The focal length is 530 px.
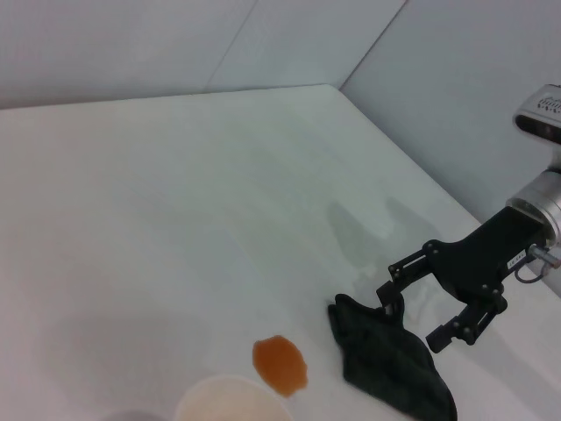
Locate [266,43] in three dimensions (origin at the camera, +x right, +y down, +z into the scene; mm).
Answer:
(-10, -207, 653)

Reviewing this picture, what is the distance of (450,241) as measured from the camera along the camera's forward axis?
75.8 centimetres

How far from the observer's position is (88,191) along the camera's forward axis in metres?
0.419

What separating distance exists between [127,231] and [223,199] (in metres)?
0.123

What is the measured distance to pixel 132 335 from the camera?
0.352 metres

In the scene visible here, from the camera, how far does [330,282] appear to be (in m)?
0.520

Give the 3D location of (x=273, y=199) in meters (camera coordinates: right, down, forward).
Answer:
(-0.001, -0.015, 0.567)

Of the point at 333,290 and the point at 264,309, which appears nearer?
the point at 264,309

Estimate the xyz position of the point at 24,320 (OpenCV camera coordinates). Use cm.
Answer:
(-14.7, 6.3, 31.7)

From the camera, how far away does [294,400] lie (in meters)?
0.394

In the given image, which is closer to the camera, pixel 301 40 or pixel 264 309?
pixel 264 309

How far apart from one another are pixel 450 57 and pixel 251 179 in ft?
1.475

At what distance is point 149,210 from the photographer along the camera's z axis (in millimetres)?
444

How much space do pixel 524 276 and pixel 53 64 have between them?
708mm

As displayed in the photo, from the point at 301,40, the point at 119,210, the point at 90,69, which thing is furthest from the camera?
the point at 301,40

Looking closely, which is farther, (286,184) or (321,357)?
(286,184)

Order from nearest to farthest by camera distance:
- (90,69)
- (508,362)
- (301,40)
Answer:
(90,69)
(508,362)
(301,40)

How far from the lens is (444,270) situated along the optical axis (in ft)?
1.502

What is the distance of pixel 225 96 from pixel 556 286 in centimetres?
59.9

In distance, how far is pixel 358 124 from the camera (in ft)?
2.868

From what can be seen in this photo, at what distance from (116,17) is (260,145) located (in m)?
0.232

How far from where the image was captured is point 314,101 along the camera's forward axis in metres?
0.831

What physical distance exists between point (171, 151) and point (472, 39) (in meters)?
0.533
